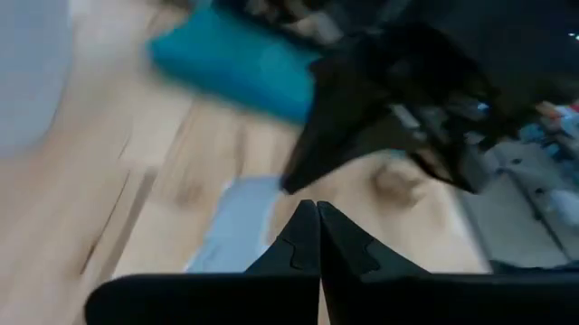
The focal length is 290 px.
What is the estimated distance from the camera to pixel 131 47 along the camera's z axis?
0.36 meters

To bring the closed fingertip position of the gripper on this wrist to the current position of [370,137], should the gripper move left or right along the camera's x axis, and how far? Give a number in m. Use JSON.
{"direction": "right", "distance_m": 0.033}

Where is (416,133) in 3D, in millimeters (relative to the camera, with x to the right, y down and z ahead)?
(68, -18, 160)

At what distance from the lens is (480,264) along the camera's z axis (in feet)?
1.10

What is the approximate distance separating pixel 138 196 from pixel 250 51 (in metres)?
0.27

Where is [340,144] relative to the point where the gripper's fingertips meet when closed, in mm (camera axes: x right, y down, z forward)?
(17, -31, 53)

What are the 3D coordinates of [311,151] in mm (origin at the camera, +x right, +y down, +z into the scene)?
(11, -8, 162)

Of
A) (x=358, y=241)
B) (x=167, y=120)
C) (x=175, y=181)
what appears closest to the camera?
(x=358, y=241)

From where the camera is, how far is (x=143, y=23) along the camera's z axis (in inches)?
16.19

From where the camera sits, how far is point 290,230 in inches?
3.10

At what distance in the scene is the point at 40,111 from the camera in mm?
248

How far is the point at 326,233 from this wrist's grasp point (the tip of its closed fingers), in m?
0.03

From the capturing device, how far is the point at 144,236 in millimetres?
212

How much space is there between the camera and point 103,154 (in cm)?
24.4

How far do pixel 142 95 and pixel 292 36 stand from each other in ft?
0.87

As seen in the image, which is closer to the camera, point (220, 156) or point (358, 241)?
point (358, 241)

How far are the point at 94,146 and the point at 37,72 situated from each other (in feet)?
0.35

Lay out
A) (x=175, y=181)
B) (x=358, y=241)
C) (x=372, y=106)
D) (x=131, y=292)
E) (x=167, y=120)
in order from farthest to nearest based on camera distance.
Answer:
(x=167, y=120), (x=175, y=181), (x=372, y=106), (x=358, y=241), (x=131, y=292)

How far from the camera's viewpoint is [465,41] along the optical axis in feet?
0.39

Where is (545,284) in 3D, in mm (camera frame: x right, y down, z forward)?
(31, 15, 35)

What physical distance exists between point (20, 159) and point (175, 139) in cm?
11.5

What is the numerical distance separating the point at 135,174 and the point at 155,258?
0.08 m

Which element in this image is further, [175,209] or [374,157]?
[374,157]

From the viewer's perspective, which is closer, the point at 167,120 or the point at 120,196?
the point at 120,196

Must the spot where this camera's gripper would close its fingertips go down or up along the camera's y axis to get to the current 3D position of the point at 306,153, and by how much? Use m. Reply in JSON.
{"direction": "up", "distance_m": 0.026}

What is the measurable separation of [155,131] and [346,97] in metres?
0.21

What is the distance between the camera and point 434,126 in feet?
0.54
